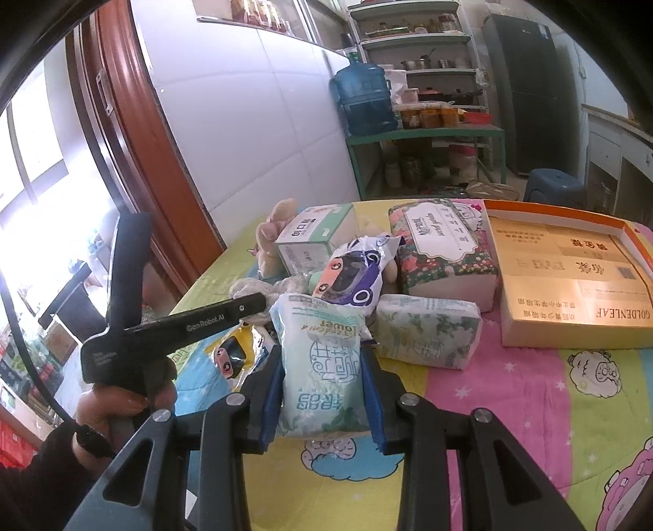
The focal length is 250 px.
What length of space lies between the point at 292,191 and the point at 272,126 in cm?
21.6

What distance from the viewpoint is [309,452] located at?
158mm

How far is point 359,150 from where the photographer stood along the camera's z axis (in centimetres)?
132.6

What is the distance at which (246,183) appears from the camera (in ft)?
1.799

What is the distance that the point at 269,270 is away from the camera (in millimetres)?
311

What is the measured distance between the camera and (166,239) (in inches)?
16.26

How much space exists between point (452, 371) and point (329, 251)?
0.537 ft

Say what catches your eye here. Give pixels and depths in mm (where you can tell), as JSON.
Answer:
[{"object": "flowered tissue block", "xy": [444, 253], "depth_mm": 192}, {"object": "pale green tissue pack", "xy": [322, 360], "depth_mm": 104}, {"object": "floral tissue pack", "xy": [424, 331], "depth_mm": 161}, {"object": "patterned cloth", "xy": [530, 387]}, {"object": "orange-rimmed box", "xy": [509, 206], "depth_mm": 276}]

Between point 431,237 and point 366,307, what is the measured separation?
0.341ft

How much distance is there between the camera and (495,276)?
173mm

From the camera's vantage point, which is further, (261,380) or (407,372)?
(407,372)

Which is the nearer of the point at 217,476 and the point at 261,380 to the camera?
the point at 217,476

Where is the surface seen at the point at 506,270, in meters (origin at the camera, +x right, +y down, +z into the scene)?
(0.201, -0.016, 0.221)

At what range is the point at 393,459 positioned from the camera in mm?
137

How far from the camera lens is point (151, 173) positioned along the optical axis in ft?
1.078

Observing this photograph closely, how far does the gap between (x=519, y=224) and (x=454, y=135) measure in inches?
37.11

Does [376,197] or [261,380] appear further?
[376,197]

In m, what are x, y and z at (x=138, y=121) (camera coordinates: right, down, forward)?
(-0.320, -0.283, 0.273)
